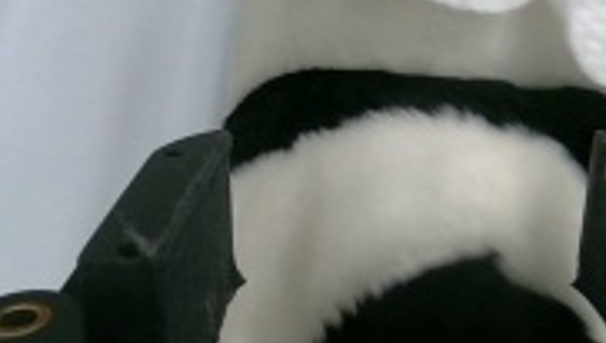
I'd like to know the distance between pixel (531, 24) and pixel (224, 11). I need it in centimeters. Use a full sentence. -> Taking depth into account, pixel (531, 24) and pixel (224, 11) are 16.9 cm apart.
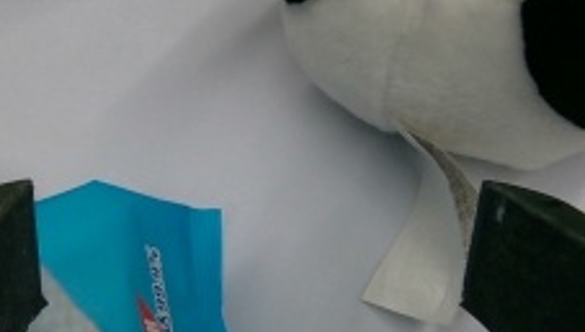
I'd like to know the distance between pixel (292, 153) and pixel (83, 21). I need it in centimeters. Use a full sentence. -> Taking depth into account, pixel (292, 153) and pixel (83, 21) are 14.1 cm apart.
